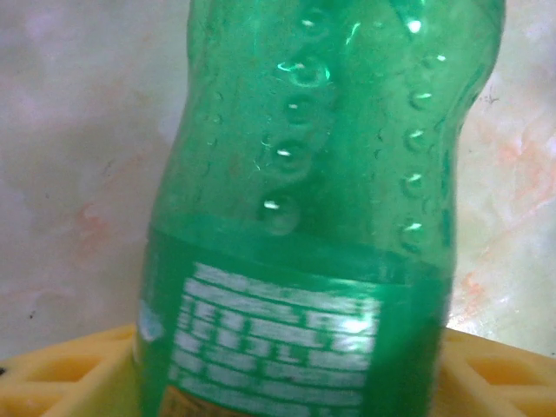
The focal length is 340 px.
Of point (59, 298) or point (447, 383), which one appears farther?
point (59, 298)

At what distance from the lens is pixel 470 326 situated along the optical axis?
0.114 meters

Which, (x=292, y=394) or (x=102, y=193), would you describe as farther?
(x=102, y=193)

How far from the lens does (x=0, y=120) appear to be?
9.2 centimetres

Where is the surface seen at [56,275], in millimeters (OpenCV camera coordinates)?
(-62, 19, 94)

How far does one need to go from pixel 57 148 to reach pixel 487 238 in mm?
136

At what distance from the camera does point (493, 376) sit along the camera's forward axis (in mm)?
68

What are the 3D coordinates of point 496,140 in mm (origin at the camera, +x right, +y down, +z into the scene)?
(74, -23, 115)

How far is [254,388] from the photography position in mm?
54

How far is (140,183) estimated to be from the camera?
0.320 feet

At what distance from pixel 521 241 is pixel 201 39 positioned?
0.123 metres

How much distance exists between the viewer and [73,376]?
6.8 centimetres

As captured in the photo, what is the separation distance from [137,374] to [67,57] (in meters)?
0.086

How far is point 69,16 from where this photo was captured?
3.72 inches

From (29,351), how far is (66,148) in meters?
0.057

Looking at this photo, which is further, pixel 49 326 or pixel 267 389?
pixel 49 326

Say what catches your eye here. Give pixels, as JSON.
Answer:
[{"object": "green bottle", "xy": [313, 174]}]

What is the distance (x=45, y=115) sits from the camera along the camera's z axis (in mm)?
94
